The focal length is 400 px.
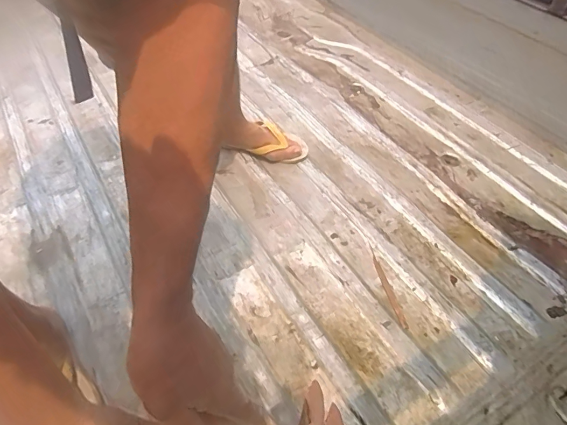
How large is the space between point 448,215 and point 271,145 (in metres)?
0.45

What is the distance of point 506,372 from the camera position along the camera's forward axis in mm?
680

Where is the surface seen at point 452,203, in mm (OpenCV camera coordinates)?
(398, -22, 955)

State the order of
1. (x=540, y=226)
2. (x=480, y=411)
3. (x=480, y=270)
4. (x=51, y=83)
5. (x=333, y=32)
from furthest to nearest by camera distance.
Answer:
1. (x=333, y=32)
2. (x=51, y=83)
3. (x=540, y=226)
4. (x=480, y=270)
5. (x=480, y=411)

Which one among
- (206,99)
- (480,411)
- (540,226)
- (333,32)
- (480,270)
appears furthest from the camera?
(333,32)

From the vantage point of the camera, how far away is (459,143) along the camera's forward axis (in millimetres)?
1098

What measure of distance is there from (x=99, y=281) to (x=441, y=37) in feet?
4.10

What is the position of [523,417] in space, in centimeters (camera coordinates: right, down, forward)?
(37.7, 32.3, 63.9)

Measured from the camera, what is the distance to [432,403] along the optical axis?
63.7cm

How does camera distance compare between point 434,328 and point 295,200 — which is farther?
point 295,200

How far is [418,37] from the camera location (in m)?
1.38

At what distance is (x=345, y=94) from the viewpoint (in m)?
1.25

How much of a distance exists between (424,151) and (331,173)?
0.28m

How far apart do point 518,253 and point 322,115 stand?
2.041 ft

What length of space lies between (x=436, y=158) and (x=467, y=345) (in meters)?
0.52

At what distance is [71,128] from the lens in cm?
105.8

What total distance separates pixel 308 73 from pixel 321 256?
28.14 inches

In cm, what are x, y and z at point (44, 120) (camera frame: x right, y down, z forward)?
(-65.4, -25.3, 107.0)

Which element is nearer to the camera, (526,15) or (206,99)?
(206,99)

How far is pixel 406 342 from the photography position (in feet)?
2.32

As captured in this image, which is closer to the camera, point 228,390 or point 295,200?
point 228,390

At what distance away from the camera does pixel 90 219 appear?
2.812 feet

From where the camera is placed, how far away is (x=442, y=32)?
1.31 m
